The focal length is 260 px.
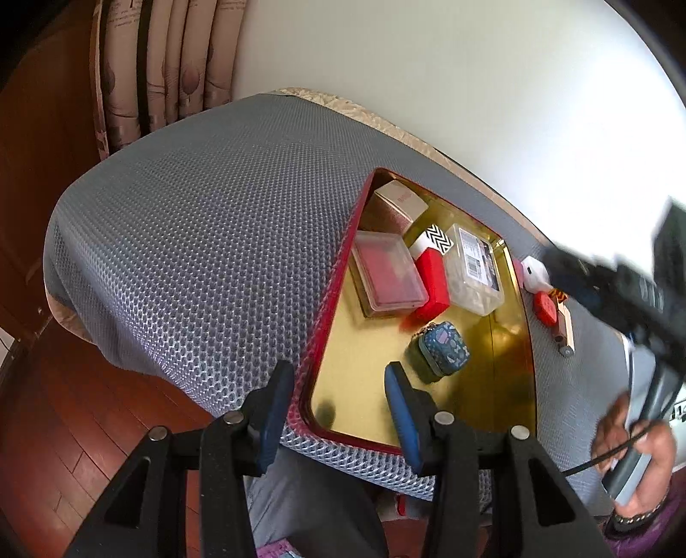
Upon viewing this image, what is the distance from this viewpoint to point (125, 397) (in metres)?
0.503

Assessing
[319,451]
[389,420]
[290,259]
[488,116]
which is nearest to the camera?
[319,451]

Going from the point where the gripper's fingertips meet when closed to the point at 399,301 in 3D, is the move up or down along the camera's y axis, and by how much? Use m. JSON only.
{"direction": "up", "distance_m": 0.030}

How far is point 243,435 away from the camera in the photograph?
69 millimetres

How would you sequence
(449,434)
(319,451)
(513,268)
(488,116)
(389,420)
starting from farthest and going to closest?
(488,116) > (513,268) > (389,420) > (319,451) > (449,434)

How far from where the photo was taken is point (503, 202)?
0.456m

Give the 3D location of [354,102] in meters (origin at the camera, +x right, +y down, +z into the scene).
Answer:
(0.039, -0.453, 0.504)

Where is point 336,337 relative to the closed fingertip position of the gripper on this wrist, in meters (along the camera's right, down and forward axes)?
(-0.001, -0.003, 0.061)

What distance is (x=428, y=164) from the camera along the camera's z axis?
42.0 cm

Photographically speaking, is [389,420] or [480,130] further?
[480,130]

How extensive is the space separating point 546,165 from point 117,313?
0.747 meters

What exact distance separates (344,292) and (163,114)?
27.24 inches

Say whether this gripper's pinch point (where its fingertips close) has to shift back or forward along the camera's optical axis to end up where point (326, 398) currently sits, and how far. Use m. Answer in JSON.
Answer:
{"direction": "forward", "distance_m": 0.036}

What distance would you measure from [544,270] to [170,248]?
0.479 meters

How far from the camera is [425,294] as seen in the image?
20.9cm

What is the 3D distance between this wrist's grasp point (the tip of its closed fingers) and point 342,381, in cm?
5.3

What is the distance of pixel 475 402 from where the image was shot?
198 mm

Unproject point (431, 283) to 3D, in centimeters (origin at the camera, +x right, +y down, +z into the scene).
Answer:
(7.9, -1.0, 21.4)

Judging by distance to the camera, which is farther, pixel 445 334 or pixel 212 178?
pixel 212 178

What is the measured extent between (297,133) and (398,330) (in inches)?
12.43

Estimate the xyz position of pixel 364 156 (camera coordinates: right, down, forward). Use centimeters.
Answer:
(3.9, -20.5, 35.4)

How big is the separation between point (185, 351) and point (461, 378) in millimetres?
221

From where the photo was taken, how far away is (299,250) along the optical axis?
21.6 cm

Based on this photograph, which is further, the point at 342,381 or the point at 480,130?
the point at 480,130

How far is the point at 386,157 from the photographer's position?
14.84 inches

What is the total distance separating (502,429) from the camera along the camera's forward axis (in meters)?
0.172

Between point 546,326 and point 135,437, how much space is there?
35.61 inches
